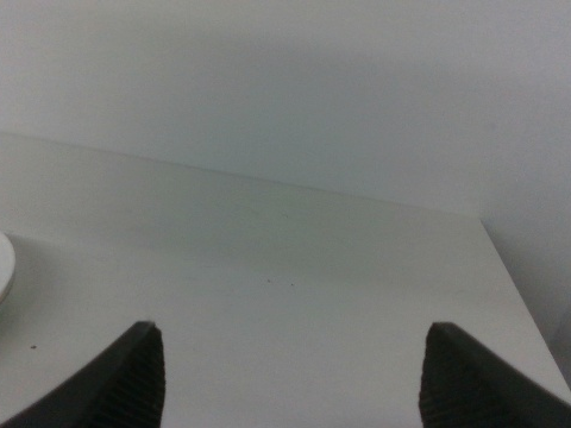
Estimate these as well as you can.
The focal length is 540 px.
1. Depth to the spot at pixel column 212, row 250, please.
49.4 cm
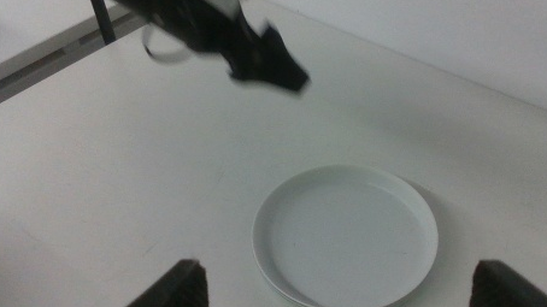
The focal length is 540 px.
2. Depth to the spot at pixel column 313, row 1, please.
85.8 cm
